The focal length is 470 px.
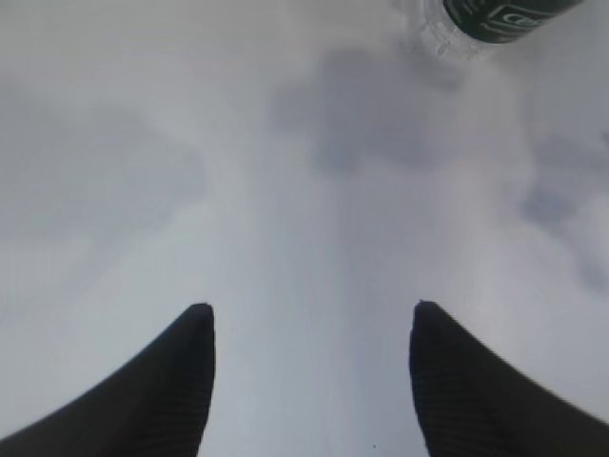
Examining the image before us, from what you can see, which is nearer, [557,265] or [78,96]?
[78,96]

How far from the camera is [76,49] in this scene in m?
0.23

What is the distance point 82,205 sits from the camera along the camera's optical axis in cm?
23.4

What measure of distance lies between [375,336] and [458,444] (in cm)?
16.4

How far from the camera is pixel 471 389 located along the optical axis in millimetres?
82

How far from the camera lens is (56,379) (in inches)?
9.34

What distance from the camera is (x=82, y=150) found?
0.764 ft

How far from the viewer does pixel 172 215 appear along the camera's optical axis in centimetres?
23.8

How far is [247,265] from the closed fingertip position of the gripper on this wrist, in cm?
12.7

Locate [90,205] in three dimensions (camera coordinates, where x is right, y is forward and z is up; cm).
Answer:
(-10.6, 23.5, 0.4)

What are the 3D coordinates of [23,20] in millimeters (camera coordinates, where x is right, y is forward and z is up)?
(-136, 228, 93)

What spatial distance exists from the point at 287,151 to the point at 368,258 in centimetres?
7.1

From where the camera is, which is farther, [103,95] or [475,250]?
[475,250]

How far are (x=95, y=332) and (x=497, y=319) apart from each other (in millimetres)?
211

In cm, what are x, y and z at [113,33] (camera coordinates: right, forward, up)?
(-9.4, 23.2, 8.8)

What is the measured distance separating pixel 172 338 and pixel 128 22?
18.9 centimetres

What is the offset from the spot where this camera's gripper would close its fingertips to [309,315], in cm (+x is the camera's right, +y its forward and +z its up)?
(0.0, 12.7, -2.2)

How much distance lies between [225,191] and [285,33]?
86 millimetres

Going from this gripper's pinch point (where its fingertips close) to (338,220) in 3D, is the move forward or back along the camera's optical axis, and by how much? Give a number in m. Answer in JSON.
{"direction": "forward", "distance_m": 0.126}

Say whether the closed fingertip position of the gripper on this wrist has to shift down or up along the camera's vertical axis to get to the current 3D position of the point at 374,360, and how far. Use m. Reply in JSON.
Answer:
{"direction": "down", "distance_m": 0.047}

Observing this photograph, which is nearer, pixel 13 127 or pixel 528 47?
pixel 13 127

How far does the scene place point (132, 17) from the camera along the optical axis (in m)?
0.23

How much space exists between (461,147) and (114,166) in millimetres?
180

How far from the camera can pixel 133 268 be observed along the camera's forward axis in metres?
0.24

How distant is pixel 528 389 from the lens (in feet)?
0.26
